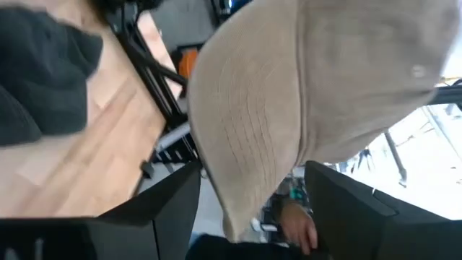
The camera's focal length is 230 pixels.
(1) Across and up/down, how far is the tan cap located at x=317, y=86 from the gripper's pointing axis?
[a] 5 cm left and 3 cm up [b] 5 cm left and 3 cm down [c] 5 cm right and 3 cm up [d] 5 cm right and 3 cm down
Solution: c
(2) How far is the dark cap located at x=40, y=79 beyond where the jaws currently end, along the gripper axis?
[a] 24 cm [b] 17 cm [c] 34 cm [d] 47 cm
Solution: a
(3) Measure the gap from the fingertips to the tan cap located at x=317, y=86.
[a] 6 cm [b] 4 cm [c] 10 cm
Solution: c
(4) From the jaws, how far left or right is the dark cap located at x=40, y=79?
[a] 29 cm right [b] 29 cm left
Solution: b
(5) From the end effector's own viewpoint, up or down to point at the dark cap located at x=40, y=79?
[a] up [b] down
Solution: a
